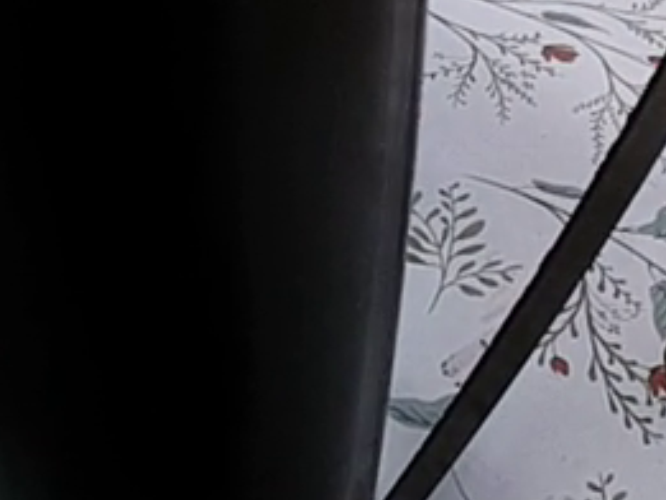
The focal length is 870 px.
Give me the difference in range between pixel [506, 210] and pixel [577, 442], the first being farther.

65 mm.

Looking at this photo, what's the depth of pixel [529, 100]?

321 mm.

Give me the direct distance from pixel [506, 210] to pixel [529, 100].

64 mm.

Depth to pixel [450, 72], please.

338 mm.

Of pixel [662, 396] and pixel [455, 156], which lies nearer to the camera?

Pixel [662, 396].

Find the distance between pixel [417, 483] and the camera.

187 mm.

